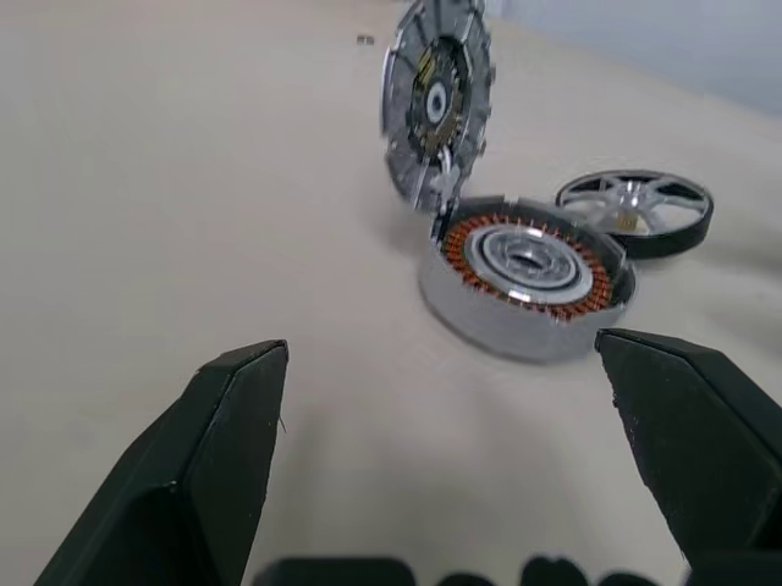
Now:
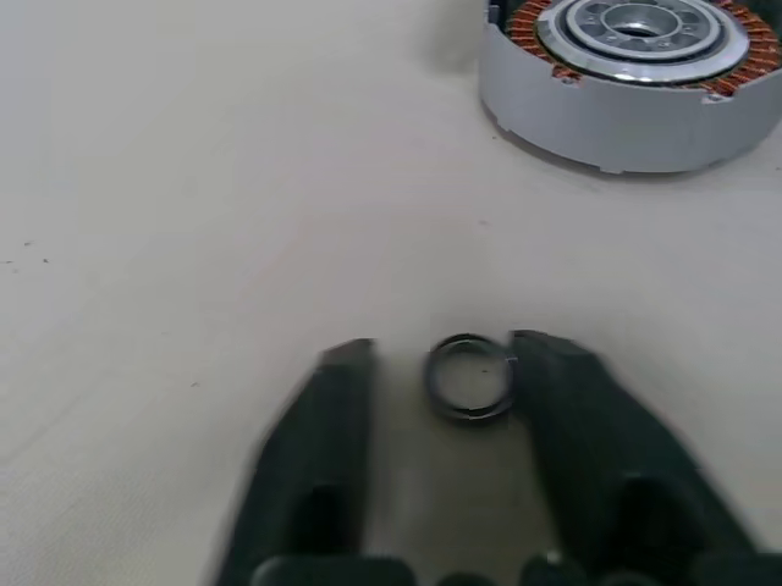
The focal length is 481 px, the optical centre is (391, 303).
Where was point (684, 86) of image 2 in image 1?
[547, 309]
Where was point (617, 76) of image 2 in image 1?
[507, 292]
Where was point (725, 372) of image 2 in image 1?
[539, 503]
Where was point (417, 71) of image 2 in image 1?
[379, 250]
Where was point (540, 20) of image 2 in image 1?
[467, 238]
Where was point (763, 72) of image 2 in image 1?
[594, 308]
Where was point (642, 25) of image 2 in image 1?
[530, 256]
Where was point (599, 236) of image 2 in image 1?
[478, 396]
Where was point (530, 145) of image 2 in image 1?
[446, 322]
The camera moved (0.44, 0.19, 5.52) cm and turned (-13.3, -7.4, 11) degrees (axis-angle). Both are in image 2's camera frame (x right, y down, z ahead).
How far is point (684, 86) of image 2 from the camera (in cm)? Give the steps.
Match in image 1: (547, 309)
Lens distortion: too large to triangulate
Depth by eye ≈ 12.7 cm
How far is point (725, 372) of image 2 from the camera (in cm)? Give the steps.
Match in image 1: (539, 503)
Lens distortion: small
Corrected for the turn = (539, 503) rotated by (13.3, 7.4, -11) degrees = (624, 352)
Shift in x = 624 - 725 = -101 px
Pixels from centre = 624 - 391 = 233 px
Depth = (focal length · move right - pixels from centre · move ahead) / shift = (481 · 0.44 - 233 · 5.52) / (-101) = (211.64 - 1286.16) / (-101) = -1074.52 / (-101) = 10.6 cm
